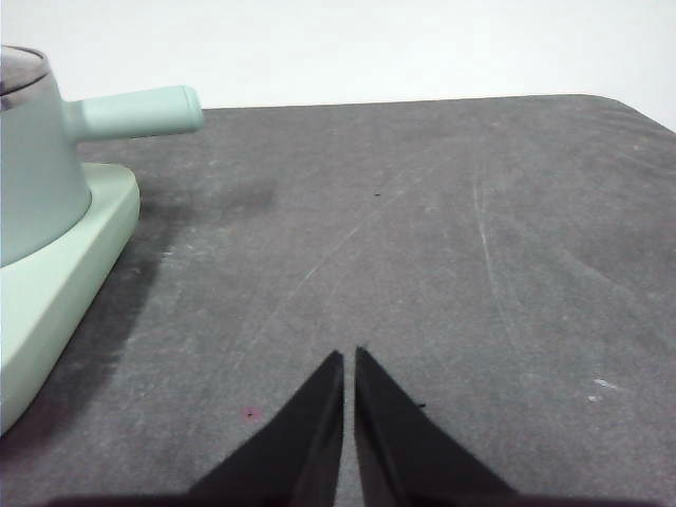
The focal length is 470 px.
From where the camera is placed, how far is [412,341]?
0.294 meters

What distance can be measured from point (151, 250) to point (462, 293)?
24.2 centimetres

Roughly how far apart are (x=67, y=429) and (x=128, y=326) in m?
0.076

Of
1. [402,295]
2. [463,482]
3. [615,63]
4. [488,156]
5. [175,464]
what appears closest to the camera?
[463,482]

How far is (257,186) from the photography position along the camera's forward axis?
477mm

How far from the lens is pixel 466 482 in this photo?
0.223 feet

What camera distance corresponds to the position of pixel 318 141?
57.9 centimetres

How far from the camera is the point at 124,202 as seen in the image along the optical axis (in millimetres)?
339

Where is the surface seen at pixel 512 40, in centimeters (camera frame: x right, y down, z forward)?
(23.3, -29.6, 67.0)

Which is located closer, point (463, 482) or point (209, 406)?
point (463, 482)

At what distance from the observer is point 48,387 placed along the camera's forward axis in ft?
0.874

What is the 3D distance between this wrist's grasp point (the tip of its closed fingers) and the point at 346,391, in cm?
14.7

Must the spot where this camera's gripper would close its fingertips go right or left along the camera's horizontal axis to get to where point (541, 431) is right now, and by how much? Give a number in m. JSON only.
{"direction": "right", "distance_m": 0.097}

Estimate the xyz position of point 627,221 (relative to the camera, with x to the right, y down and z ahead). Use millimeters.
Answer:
(241, -26, 410)

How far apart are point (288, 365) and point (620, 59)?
687 mm

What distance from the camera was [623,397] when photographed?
25.7 centimetres

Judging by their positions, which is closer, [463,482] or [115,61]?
[463,482]

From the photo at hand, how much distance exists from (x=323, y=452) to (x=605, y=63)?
0.778 meters

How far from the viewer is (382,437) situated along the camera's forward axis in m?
0.080

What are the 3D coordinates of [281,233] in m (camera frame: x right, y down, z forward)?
(-0.055, -0.015, 0.400)

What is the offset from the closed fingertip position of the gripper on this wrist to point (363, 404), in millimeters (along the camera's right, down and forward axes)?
(3, 1, -27)

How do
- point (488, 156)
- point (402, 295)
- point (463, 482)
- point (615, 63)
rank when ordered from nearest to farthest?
point (463, 482), point (402, 295), point (488, 156), point (615, 63)

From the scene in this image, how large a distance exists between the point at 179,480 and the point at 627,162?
1.707 ft

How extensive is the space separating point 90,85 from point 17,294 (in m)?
0.523

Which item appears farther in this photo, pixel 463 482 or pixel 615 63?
pixel 615 63

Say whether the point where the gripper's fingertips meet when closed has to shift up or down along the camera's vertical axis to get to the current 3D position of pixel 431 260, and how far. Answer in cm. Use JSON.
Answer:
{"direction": "up", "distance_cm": 2.3}

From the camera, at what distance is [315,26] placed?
64.5 centimetres
